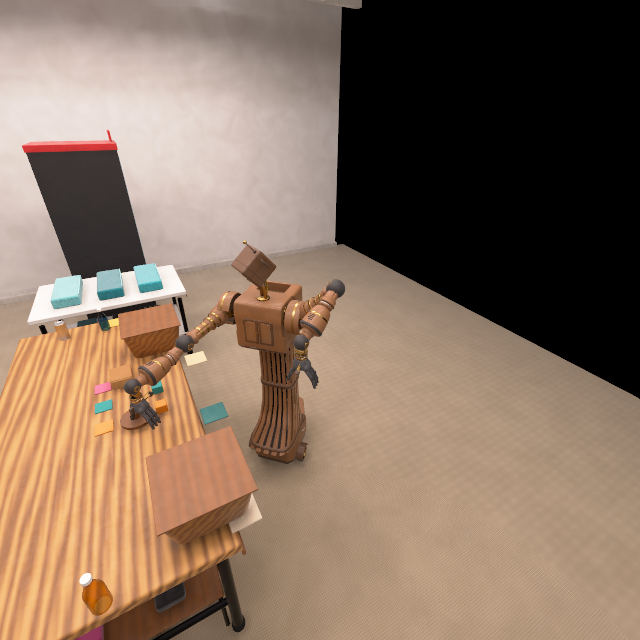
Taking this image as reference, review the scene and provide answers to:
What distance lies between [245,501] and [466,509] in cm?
179.6

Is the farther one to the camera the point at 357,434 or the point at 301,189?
the point at 301,189

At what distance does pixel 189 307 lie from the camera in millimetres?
5004

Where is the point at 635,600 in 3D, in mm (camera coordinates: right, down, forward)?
(1793, 1594, 1991)

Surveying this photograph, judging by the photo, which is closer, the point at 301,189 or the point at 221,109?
the point at 221,109

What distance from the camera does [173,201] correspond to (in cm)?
559.4

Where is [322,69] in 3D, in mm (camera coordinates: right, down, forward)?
(41, -4147, 5800)

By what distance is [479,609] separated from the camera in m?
1.95

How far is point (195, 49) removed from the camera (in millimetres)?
4883

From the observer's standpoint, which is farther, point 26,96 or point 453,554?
point 26,96

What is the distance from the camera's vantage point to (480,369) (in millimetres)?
3813

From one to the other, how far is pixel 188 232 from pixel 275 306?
180.71 inches

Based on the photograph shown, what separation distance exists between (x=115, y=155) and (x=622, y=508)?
5.32 metres

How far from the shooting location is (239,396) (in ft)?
11.22

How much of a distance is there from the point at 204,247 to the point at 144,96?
2274 mm

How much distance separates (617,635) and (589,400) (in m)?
2.07

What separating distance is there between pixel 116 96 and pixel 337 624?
611.4cm

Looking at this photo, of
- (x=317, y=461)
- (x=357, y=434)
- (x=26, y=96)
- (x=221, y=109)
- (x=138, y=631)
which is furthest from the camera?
(x=221, y=109)

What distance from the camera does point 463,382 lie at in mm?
3624

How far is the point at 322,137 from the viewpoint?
6305 millimetres

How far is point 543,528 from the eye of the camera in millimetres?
2337

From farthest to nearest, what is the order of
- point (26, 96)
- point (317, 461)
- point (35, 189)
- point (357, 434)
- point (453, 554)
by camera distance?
1. point (35, 189)
2. point (26, 96)
3. point (357, 434)
4. point (317, 461)
5. point (453, 554)

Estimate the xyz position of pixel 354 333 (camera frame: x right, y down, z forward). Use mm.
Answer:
(436, 171, 4431)
